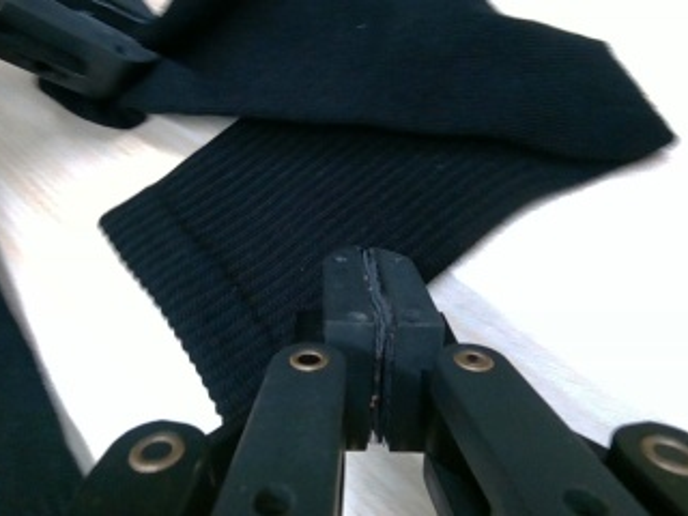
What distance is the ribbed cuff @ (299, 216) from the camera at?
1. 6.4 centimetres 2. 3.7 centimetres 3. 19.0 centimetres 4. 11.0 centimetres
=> 4.
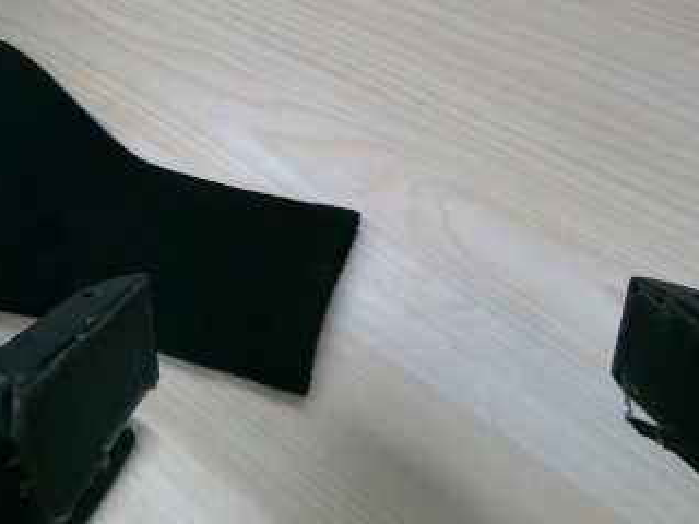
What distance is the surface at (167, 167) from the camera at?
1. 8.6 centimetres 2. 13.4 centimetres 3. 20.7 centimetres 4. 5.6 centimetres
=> 3.
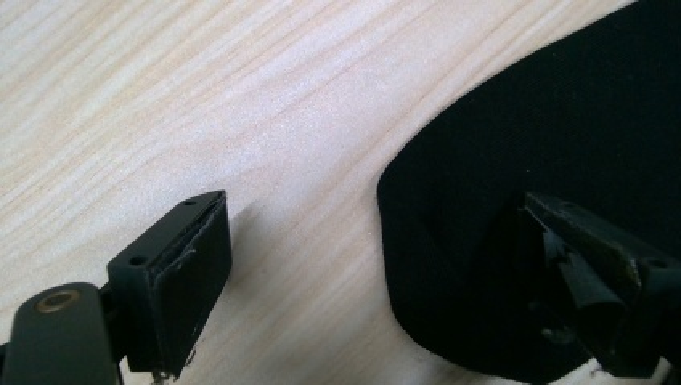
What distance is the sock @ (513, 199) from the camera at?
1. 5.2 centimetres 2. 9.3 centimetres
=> 2.
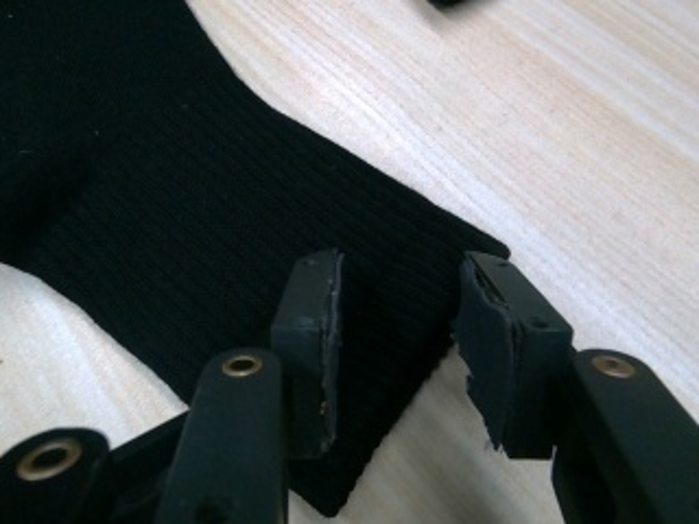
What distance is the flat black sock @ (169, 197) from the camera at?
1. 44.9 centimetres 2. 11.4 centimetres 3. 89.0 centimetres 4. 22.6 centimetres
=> 2.
